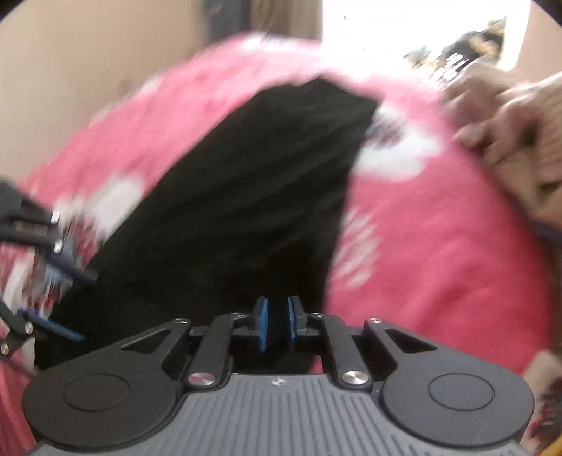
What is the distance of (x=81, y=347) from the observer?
0.163 m

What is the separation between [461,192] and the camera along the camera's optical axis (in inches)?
10.78

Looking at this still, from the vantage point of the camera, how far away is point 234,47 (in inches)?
25.59

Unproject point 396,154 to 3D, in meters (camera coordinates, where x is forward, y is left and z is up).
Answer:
(0.312, -0.155, 0.115)

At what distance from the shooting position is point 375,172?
285mm

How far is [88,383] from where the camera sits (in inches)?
1.73

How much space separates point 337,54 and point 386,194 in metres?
0.592

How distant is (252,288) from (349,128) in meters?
0.252

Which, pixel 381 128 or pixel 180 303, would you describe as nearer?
pixel 180 303

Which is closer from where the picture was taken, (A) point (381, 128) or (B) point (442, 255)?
(B) point (442, 255)

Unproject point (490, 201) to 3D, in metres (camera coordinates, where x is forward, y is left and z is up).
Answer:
(0.268, -0.286, 0.053)

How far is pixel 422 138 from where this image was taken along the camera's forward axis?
13.67 inches

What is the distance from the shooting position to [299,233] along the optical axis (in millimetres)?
213

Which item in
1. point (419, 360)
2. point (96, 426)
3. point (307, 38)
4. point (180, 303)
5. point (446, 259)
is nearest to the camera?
point (96, 426)

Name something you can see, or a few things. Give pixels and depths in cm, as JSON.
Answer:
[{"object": "garment", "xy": [246, 196], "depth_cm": 24.1}]

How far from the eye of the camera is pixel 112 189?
0.905 feet

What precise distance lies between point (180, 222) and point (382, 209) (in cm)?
19.6

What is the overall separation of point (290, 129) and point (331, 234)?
0.153m
